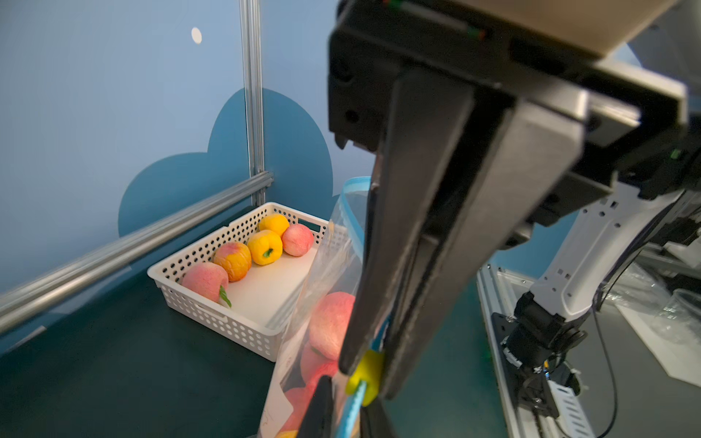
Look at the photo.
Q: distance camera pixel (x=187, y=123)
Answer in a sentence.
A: Its depth is about 511 mm.
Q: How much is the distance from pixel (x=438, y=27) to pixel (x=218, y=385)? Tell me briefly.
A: Roughly 425 mm in a straight line.
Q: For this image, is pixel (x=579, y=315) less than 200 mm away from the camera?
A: No.
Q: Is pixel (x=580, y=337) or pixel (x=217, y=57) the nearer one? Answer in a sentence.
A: Pixel (x=580, y=337) is closer to the camera.
